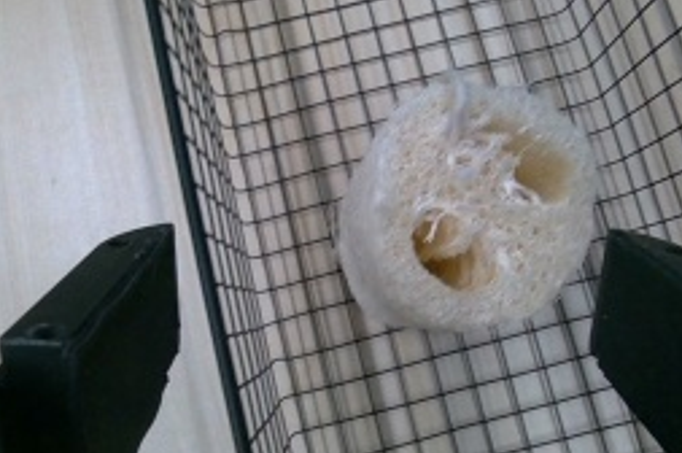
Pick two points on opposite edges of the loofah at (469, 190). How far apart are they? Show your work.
True span ≈ 5.9 cm
Edges: (459, 329), (477, 84)
Apparent span = √((477 - 459)² + (329 - 84)²) = 246 px
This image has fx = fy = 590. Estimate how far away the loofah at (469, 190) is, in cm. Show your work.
Depth = focal length × true span / apparent span = 590 × 5.9 / 246 = 14.2 cm
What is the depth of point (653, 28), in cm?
23.3
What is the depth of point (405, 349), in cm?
21.7
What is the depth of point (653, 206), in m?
0.22
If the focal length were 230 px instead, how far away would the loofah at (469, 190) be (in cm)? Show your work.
Depth = focal length × true span / apparent span = 230 × 5.9 / 246 = 5.5 cm
